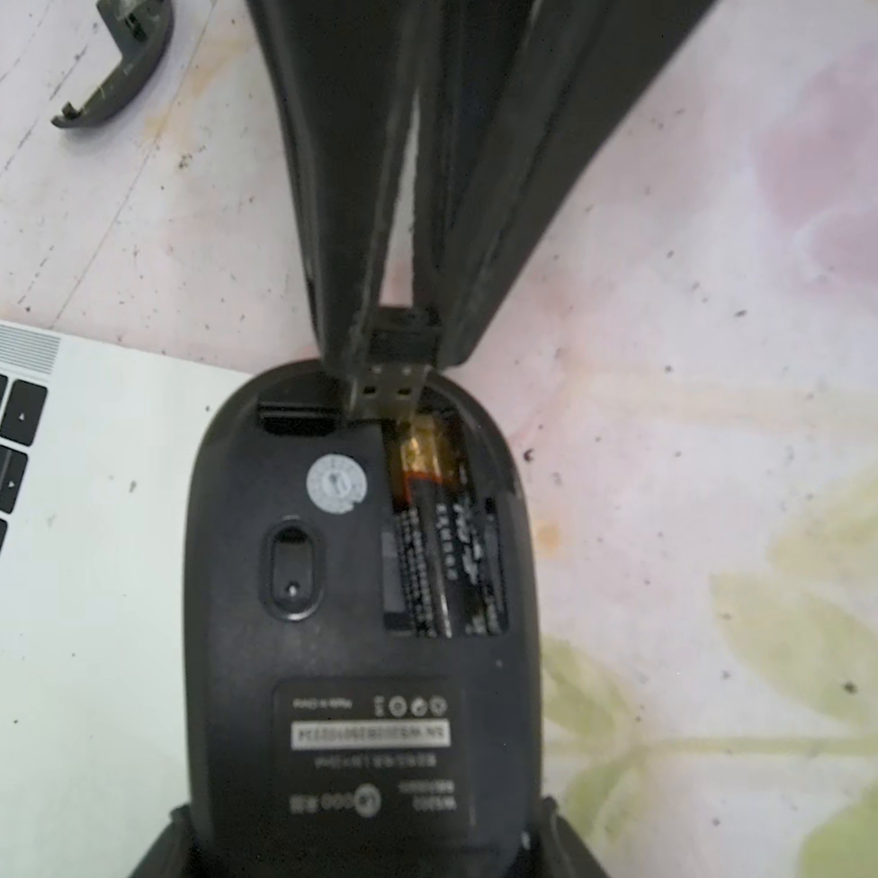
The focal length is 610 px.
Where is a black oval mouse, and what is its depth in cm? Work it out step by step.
Position in the image: (359, 576)
Opposite edges: (186, 679), (539, 670)
Apparent size = sqrt((539 - 186)^2 + (679 - 670)^2) = 353 px
Actual size: about 5.2 cm
Depth = focal length * actual size / apparent size = 610 * 5.2 / 353 = 9.0 cm
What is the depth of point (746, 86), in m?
0.12
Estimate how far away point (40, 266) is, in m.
0.20
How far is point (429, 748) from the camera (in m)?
0.08
